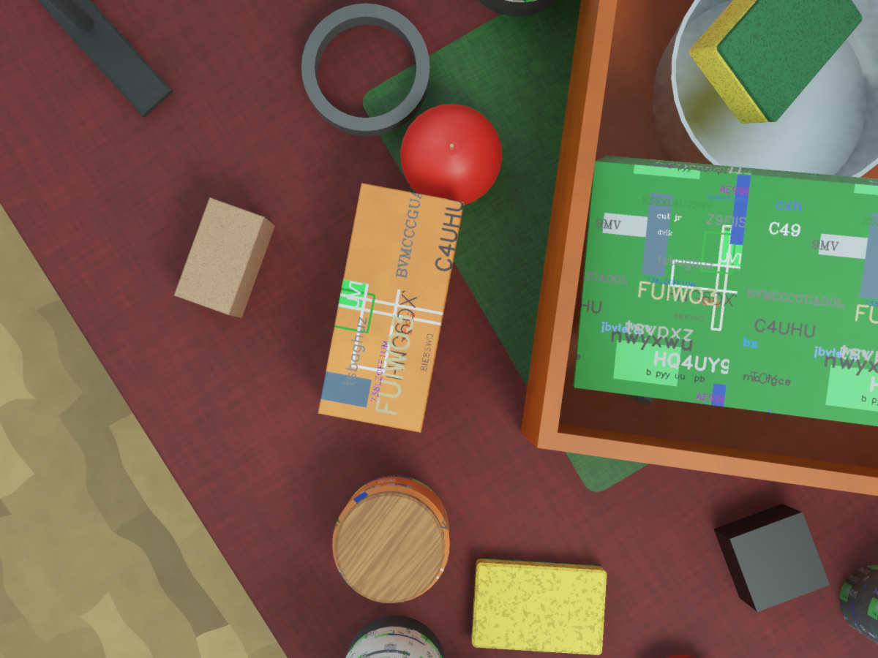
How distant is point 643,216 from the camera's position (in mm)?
832

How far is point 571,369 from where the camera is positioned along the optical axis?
991mm

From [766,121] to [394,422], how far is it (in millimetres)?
324

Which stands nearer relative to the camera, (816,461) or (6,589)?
(816,461)

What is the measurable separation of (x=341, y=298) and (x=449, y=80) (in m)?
0.208

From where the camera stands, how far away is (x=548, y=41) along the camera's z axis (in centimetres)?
99.9

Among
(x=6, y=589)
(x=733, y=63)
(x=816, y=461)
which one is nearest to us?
(x=733, y=63)

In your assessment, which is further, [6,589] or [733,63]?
[6,589]

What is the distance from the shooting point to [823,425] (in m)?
0.990

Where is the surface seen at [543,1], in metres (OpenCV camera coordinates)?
(0.078, -0.244, 0.970)

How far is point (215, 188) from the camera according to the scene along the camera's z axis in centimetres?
99.8

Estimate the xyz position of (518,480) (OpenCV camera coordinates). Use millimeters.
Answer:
(60, 115, 992)

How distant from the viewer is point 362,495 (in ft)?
2.968

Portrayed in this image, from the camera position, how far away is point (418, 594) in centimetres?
88.6

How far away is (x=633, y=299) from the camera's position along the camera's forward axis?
844mm

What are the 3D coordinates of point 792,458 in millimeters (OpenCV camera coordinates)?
(255, 94, 943)

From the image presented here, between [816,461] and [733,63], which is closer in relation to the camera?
[733,63]

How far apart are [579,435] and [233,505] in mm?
301

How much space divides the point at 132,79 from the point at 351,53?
16.6 cm

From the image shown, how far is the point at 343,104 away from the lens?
999 millimetres

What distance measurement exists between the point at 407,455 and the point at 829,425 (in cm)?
32.1

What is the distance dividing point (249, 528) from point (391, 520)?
0.155 m

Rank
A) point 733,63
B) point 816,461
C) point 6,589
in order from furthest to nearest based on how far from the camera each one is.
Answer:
1. point 6,589
2. point 816,461
3. point 733,63
